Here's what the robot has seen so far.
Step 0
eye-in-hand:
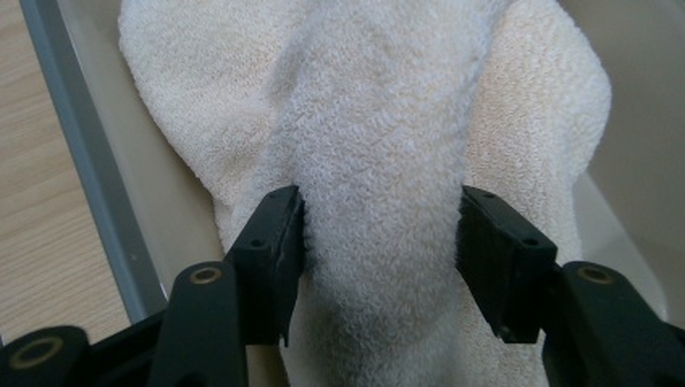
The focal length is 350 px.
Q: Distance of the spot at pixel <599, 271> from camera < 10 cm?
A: Yep
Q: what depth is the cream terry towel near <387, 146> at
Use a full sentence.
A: The cream terry towel near <387, 146> appears at a camera distance of 9.1 cm.
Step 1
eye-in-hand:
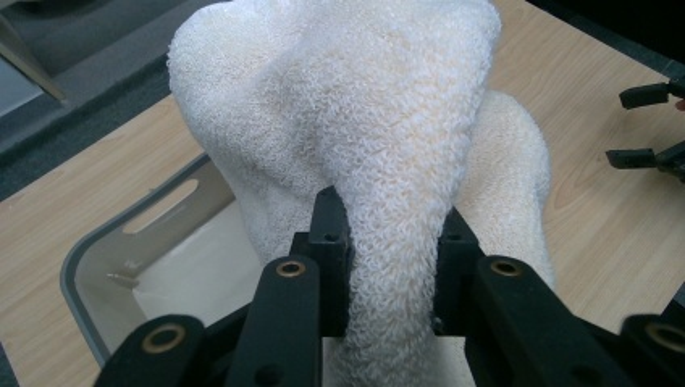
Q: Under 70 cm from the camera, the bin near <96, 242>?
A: Yep
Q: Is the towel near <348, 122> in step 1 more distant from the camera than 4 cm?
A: Yep
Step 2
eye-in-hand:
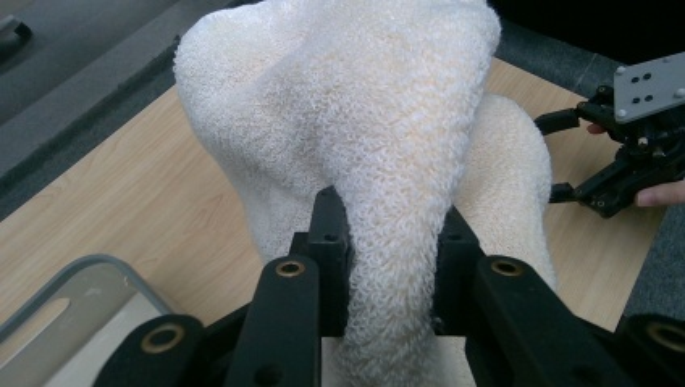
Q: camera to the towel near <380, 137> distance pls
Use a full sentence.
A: Measured from the camera, the towel near <380, 137> is 8.5 cm away.
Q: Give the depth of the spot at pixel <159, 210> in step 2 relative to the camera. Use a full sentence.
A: Relative to the camera, the spot at pixel <159, 210> in step 2 sits at a depth of 41.0 cm.
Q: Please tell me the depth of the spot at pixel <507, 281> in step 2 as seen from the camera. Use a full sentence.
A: The spot at pixel <507, 281> in step 2 has a depth from the camera of 6.5 cm.
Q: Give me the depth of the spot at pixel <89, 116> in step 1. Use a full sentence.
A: Along the camera's viewing axis, the spot at pixel <89, 116> in step 1 is 125.8 cm out.
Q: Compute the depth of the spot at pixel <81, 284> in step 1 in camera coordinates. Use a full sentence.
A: The spot at pixel <81, 284> in step 1 has a depth from the camera of 30.6 cm.
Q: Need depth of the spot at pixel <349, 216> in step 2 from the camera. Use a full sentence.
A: From the lens, the spot at pixel <349, 216> in step 2 is about 8.6 cm away.
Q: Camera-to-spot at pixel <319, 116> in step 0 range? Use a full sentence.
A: The distance from the camera to the spot at pixel <319, 116> in step 0 is 9.2 cm.
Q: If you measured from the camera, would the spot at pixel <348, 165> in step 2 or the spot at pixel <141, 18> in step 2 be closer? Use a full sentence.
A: Of the spot at pixel <348, 165> in step 2 and the spot at pixel <141, 18> in step 2, the lower depth value goes to the spot at pixel <348, 165> in step 2.
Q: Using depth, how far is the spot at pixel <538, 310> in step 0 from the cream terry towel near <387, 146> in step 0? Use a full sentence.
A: In the real scene, the spot at pixel <538, 310> in step 0 and the cream terry towel near <387, 146> in step 0 are separated by 5.0 cm, point to point.
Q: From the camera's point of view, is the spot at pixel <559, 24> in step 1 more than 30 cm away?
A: Yep
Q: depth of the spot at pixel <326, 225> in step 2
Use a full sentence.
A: Seen from the camera, the spot at pixel <326, 225> in step 2 lies at a depth of 8.2 cm.
